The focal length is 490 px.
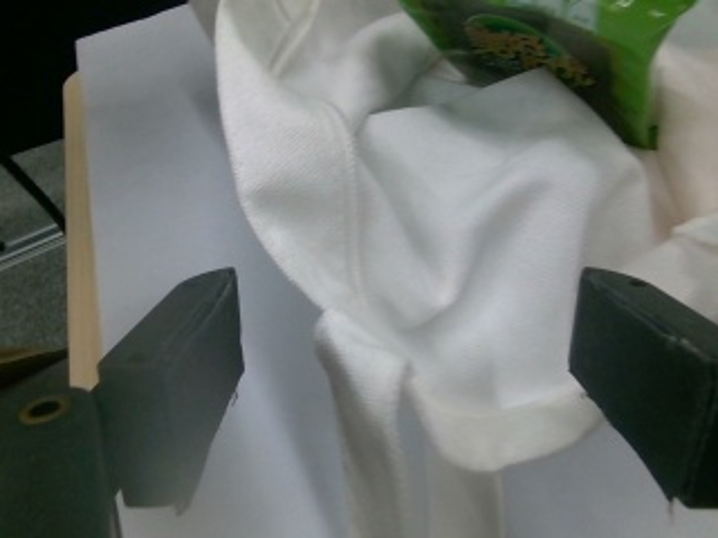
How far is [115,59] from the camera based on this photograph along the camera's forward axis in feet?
1.169

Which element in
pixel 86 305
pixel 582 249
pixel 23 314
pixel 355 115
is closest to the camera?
pixel 582 249

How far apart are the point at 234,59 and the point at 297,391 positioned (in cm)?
11.8

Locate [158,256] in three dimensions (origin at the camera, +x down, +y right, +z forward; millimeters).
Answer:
(-6, -98, 238)

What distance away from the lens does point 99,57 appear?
0.362m

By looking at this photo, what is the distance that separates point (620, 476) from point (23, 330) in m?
1.163

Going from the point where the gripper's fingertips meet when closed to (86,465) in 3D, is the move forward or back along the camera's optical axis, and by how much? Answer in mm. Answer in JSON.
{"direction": "back", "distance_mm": 59}

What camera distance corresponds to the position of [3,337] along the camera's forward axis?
3.312ft

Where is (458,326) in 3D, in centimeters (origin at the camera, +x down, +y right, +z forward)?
(1.8, 3.1, 15.0)

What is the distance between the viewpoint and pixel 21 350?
0.359 metres

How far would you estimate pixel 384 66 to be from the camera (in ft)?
0.690

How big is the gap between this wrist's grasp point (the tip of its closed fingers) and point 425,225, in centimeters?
5.1

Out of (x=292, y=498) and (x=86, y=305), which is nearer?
(x=292, y=498)

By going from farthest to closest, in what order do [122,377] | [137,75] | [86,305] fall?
[137,75]
[86,305]
[122,377]

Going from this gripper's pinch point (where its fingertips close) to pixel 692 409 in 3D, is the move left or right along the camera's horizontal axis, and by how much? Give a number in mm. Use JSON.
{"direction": "right", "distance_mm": 38}

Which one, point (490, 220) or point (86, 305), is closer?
point (490, 220)

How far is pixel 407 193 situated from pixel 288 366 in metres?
0.083

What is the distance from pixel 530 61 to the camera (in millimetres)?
183

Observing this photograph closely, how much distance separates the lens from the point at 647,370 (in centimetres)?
7.7

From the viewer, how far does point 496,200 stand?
151 mm

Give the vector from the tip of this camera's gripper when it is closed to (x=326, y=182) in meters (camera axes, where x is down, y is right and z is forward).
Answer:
(-0.028, -0.018, 0.012)

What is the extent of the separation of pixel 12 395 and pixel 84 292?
13.2 cm

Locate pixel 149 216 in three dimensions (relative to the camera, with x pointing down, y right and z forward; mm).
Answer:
(-28, -110, 255)

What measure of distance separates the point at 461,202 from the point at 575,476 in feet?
0.312

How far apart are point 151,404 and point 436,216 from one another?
0.360ft

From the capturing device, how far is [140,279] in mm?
231

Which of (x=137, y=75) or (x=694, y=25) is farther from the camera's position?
(x=137, y=75)
